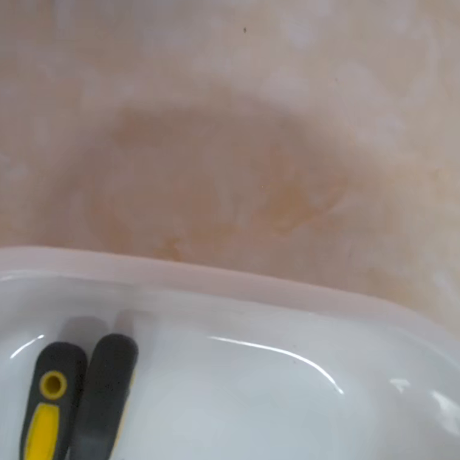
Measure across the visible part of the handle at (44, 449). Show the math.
Real size ≈ 1.5 cm
Edges: (21, 444), (65, 454)
Size in the image = sqrt((65 - 21)^2 + (454 - 444)^2) = 45 px
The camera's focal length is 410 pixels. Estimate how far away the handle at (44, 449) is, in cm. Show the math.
Distance from the camera = focal length * real size / size in the image = 410 * 1.5 / 45 = 13.7 cm
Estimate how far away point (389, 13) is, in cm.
16.8
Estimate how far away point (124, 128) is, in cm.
15.7
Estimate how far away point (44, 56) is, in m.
0.157
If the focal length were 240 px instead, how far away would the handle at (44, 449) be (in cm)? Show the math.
Distance from the camera = focal length * real size / size in the image = 240 * 1.5 / 45 = 8.0 cm
